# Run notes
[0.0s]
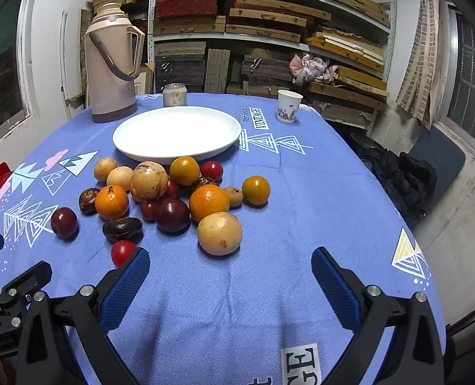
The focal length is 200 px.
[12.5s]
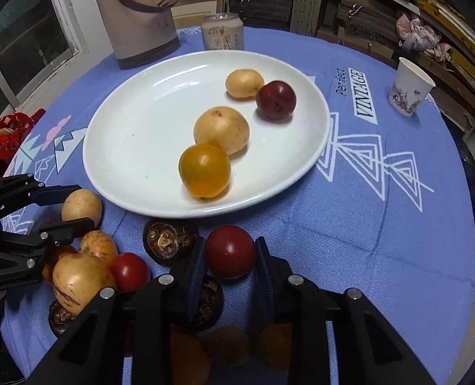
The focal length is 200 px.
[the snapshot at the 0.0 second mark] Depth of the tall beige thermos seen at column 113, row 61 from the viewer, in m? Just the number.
0.359
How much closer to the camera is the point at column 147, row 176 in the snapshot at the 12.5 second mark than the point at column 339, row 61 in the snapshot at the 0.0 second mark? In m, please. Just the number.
0.928
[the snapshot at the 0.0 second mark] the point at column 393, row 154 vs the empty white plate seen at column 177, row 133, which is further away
point at column 393, row 154
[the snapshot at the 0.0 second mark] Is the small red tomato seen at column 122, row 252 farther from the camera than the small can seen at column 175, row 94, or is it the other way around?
small can
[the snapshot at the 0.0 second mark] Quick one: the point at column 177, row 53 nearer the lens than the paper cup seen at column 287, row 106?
Nope
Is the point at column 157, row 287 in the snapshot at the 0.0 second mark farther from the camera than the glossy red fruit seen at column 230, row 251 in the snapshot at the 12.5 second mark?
Yep
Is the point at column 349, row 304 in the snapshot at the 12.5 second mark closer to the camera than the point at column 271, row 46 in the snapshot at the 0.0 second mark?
Yep
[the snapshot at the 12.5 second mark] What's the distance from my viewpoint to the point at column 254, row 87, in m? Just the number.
0.193
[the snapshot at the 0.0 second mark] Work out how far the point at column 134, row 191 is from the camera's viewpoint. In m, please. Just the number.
0.225
